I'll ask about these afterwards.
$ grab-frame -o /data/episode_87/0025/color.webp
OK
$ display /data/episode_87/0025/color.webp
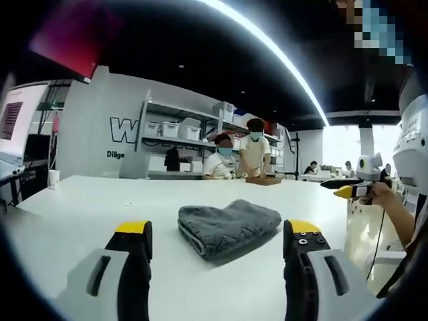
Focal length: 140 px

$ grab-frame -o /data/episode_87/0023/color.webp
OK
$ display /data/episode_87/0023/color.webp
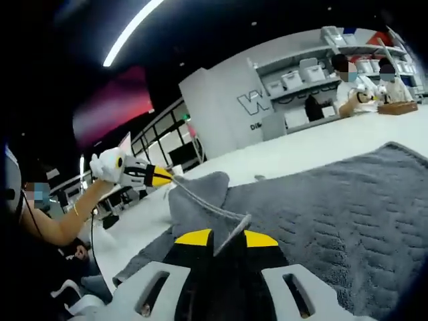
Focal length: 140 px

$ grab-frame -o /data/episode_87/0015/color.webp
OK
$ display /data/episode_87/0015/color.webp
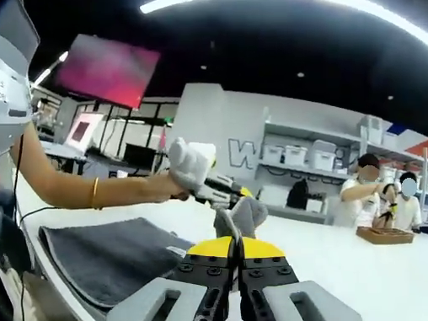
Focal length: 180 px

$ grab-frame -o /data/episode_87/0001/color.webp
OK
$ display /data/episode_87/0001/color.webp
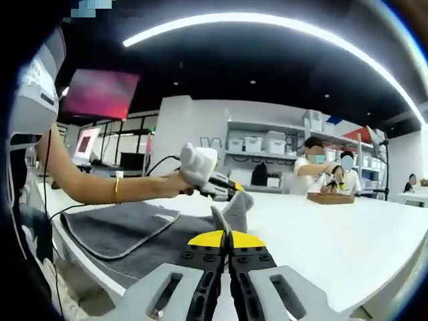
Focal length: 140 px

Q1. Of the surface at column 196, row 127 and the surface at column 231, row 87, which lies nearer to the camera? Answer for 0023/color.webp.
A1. The surface at column 231, row 87 is the nearer one.

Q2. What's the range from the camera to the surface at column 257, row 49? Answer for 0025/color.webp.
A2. The depth is 2.01 meters.

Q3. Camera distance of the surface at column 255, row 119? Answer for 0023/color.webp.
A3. Somewhere near 2.54 meters.

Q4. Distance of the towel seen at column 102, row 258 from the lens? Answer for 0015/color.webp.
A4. 0.25 meters from the camera.

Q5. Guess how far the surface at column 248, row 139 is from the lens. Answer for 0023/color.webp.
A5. That's 2.70 meters.

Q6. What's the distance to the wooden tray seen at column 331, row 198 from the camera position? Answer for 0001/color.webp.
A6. Looks like 0.79 meters.

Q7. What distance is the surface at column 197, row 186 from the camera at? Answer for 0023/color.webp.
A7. It's about 0.31 meters away.

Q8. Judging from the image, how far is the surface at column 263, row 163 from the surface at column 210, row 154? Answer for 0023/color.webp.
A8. Around 2.56 meters, point to point.

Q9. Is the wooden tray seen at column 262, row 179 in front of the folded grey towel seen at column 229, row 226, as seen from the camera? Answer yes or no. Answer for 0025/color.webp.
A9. no

